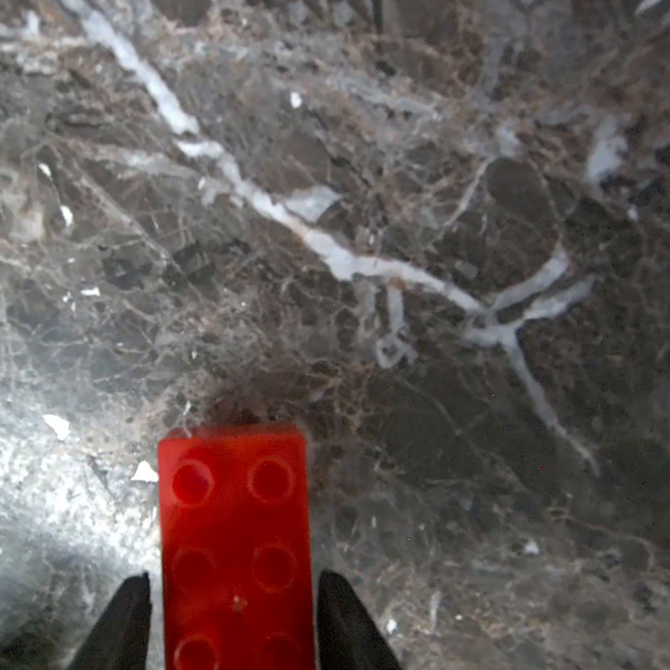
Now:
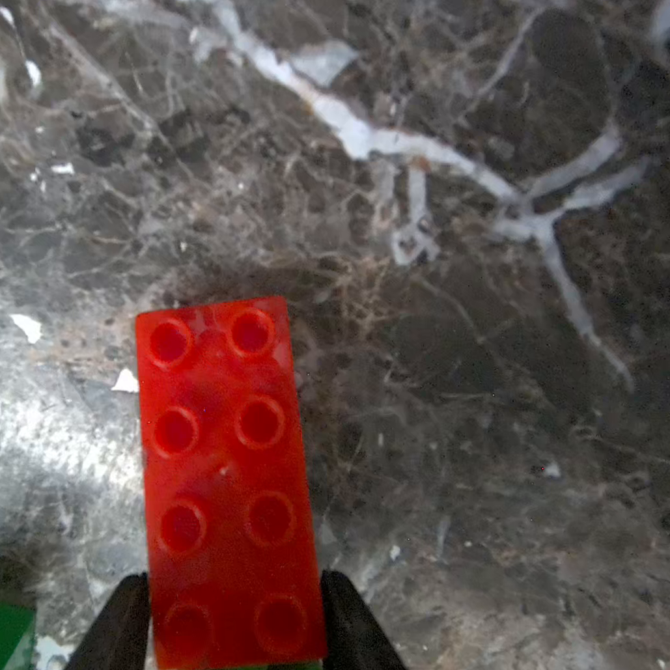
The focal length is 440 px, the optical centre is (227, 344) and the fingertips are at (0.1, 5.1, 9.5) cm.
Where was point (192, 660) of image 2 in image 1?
out of view
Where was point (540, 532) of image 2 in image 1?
[525, 606]
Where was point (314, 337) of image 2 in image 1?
[311, 431]
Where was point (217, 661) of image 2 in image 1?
out of view
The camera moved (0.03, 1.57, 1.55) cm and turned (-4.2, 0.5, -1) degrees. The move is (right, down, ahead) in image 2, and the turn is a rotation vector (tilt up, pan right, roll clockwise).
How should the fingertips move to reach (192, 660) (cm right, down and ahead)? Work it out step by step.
Same point in image 1: out of view, so can't triangulate
Depth by eye ≈ 8.2 cm
Right of the camera ≈ -0.6 cm
Down from the camera ≈ 5.5 cm
Offset = (right, down, depth) - fingertips = (-0.6, 5.5, 8.2) - (0.1, 5.1, 9.5) = (-0.7, 0.4, -1.3) cm
Between the fingers? yes
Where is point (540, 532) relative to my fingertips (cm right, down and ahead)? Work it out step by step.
Same point in image 1: (525, 606)
Lens distortion: small
Corrected for the turn = (525, 606) rotated by (4.2, -0.5, 1) degrees = (504, 568)
Parallax in x = 504 - 540 = -36 px
Pixels from centre = 504 - 227 = 277 px
Depth = (focal length × move right - pixels from centre × move ahead) / parallax = (440 × 0.03 - 277 × 1.55) / (-36) = (13.2 - 429.35) / (-36) = -416.15 / (-36) = 11.6 cm
Right of the camera ≈ 8.3 cm
Down from the camera ≈ 4.6 cm
Offset = (right, down, depth) - fingertips = (8.3, 4.6, 11.6) - (0.1, 5.1, 9.5) = (8.2, -0.5, 2.1) cm
Between the fingers? no
